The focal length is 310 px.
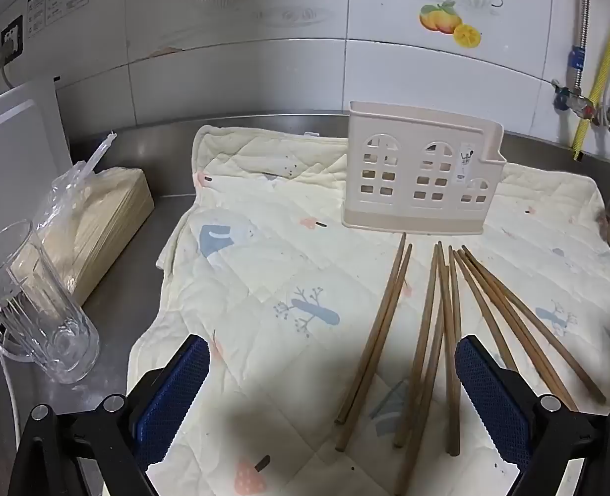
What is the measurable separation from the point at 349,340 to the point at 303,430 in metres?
0.087

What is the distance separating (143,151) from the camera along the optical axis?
0.417 m

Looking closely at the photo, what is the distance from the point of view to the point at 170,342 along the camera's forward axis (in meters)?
0.231

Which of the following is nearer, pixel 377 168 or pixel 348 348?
pixel 348 348

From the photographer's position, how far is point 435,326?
0.825 ft

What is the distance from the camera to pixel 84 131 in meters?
0.412

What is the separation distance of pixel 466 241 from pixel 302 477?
321 millimetres

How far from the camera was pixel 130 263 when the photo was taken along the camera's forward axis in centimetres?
33.8

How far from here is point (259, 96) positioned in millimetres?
398

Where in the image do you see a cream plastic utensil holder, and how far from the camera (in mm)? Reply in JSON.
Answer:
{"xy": [421, 175], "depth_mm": 311}

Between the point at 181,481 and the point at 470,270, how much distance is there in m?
0.338

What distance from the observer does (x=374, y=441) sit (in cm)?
17.5

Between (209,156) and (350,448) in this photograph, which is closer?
(350,448)

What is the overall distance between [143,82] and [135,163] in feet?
0.436

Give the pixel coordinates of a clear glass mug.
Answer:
(37, 314)

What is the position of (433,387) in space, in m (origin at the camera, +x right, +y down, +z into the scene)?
(0.097, 0.108, 0.204)

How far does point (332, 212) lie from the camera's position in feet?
1.290

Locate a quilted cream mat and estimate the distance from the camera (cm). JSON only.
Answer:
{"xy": [255, 289], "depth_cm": 28.9}

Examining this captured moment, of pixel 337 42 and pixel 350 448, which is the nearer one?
pixel 350 448

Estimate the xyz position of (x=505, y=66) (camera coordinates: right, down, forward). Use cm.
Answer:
(30.0, -28.4, 33.2)
